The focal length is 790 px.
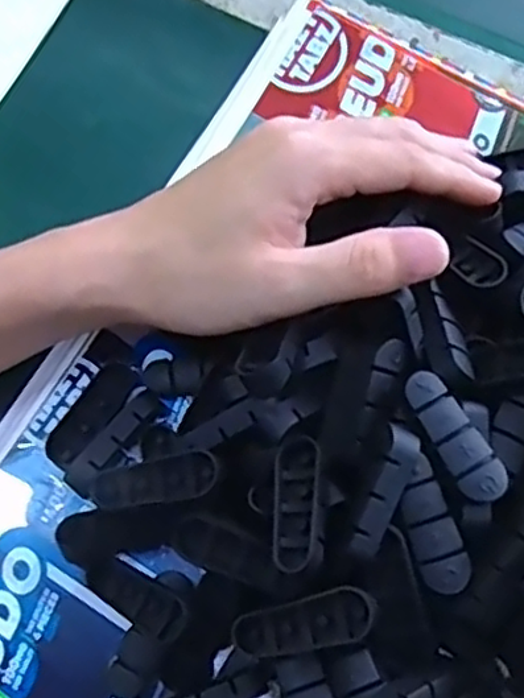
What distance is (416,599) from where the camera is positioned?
263mm

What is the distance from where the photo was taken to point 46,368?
331 millimetres

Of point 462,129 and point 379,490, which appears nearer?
point 379,490

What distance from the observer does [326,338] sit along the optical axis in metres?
0.293

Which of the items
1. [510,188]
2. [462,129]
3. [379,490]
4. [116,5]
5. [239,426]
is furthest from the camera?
[116,5]

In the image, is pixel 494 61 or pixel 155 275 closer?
pixel 155 275

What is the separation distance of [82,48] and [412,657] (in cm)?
31.5

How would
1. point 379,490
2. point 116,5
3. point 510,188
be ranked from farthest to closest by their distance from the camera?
point 116,5 > point 510,188 > point 379,490

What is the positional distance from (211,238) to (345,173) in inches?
2.09

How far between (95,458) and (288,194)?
0.402 feet

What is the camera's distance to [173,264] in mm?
278

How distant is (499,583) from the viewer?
0.855 ft

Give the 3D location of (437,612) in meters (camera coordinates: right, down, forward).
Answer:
(0.058, 0.088, 0.263)

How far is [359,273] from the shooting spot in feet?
0.885

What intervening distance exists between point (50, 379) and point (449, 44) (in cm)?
24.7

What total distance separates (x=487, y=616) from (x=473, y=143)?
20.3 cm

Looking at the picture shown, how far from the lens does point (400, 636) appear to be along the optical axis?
0.263 m

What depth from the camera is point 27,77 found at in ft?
1.257

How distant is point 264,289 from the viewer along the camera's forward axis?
27.4 centimetres

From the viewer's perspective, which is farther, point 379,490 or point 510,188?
point 510,188

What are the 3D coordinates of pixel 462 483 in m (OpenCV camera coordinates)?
(0.066, 0.044, 0.262)

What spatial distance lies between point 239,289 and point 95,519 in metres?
0.105

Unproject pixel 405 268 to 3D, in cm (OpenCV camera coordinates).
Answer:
(4.9, -2.8, 27.2)
